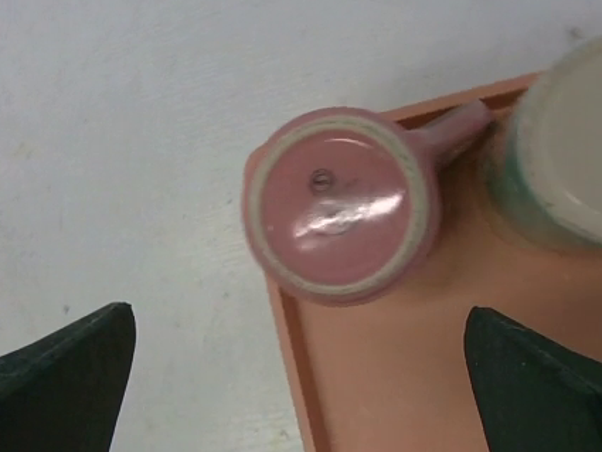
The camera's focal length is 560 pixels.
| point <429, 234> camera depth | 23 centimeters |
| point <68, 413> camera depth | 11 centimeters |
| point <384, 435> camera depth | 34 centimeters |
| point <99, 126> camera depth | 42 centimeters |
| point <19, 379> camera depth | 9 centimeters |
